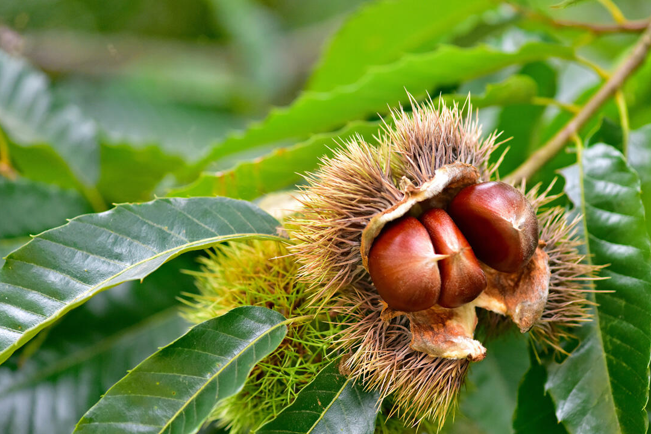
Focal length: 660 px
**How far is it from the surface at [500, 245] over to the green leaf at [381, 92]?
[A] 8.9 cm
[B] 15.8 cm
[C] 28.3 cm**
[A]

**i need the depth for the spiny husk at [351, 283]
[A] 10.4 cm
[B] 16.9 cm
[C] 44.8 cm
[D] 27.5 cm**
[B]

**In this picture, how far from the camera is the green leaf at [381, 92]?
[A] 40.8 cm
[B] 23.0 cm**
[B]

**Depth to the brown chestnut at [456, 261], please.
[A] 9.6 cm
[B] 25.7 cm
[C] 5.8 cm
[D] 15.7 cm**
[D]

**Estimate the camera's range to the surface at [142, 220].
[A] 12.1 cm
[B] 17.3 cm**
[B]

**Between the surface at [11, 223] and the surface at [500, 245], what's closest to the camera?
[A] the surface at [500, 245]
[B] the surface at [11, 223]**
[A]

